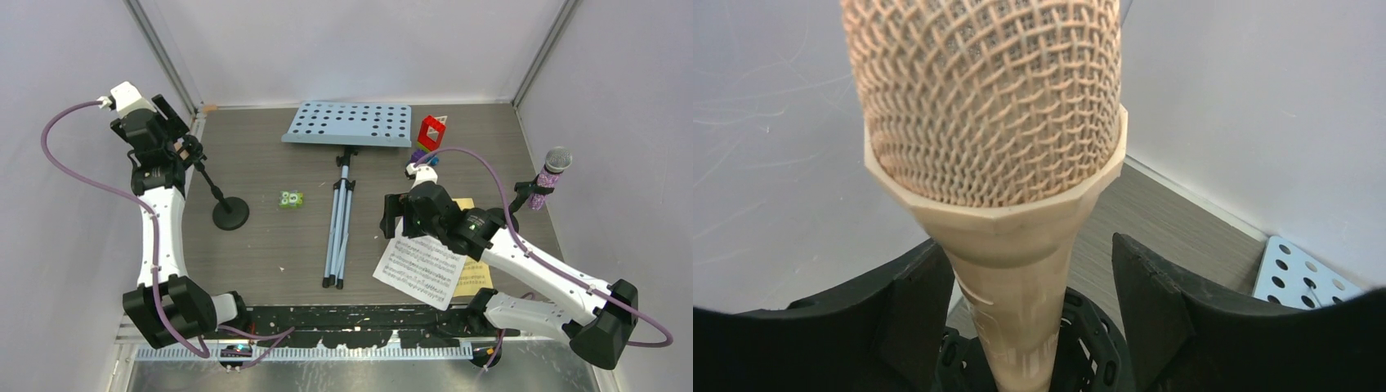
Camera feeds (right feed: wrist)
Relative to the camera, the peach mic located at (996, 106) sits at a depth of two inches.
